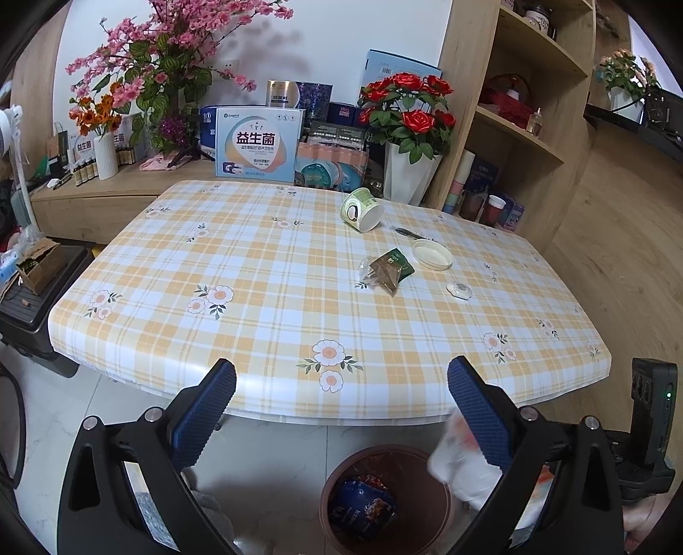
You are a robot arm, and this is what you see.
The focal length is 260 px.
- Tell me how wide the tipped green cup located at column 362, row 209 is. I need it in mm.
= 76
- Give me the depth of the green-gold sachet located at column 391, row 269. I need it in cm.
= 40.4
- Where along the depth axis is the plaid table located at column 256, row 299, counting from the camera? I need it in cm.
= 35.1
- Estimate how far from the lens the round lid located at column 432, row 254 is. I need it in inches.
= 20.9
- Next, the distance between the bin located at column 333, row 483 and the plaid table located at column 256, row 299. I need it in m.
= 0.340
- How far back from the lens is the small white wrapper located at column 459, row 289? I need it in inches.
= 17.3
